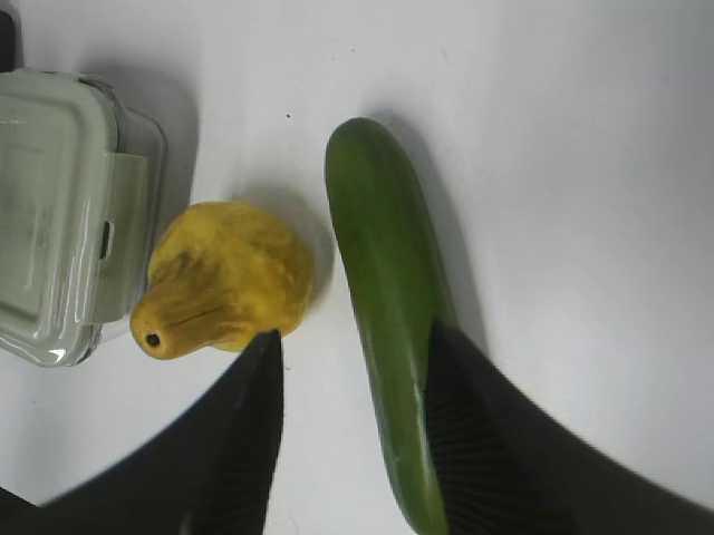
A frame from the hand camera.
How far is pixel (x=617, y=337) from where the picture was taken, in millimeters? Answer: about 215 mm
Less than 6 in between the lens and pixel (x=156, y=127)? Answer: no
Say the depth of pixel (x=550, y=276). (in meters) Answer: about 0.225 m
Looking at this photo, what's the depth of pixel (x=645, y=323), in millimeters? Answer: about 211 mm
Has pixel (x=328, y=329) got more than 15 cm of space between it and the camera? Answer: yes
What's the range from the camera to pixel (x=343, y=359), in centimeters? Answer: about 26.7 cm
